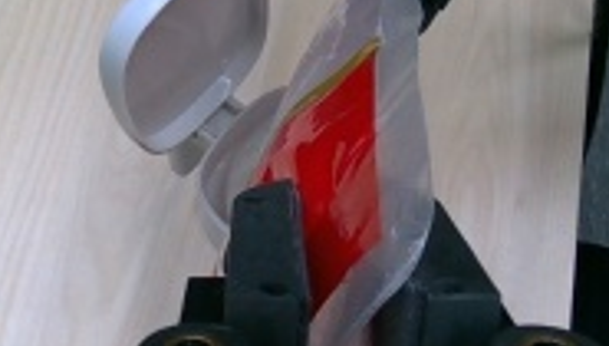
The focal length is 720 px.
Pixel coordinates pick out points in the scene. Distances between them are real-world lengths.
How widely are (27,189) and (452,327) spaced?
356mm

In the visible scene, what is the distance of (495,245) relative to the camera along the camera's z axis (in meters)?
0.392

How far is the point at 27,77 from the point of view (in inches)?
16.78

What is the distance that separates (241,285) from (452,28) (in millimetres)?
391

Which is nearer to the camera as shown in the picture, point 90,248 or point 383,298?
point 383,298

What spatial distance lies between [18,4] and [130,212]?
0.159 meters

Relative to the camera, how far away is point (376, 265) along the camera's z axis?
0.093 meters

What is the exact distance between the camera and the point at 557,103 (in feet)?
1.409

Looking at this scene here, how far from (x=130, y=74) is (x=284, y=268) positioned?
0.167 metres

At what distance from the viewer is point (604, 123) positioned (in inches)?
44.63

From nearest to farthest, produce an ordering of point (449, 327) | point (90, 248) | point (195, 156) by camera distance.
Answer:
point (449, 327)
point (195, 156)
point (90, 248)

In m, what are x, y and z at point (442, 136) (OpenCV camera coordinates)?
(0.079, -0.020, 0.418)

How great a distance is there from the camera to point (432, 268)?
9.1 centimetres

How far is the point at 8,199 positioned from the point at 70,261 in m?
0.053

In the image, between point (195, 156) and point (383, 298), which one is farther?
point (195, 156)

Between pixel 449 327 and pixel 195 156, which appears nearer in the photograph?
pixel 449 327

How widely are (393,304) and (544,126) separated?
0.357m

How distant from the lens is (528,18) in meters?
0.456

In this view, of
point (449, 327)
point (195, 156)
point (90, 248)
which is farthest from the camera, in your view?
point (90, 248)

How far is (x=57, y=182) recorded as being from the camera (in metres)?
0.398

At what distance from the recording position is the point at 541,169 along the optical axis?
1.350ft

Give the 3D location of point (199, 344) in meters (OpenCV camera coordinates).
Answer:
(-0.012, 0.019, 0.077)

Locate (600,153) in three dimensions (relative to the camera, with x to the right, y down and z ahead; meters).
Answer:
(0.450, -0.027, 1.110)
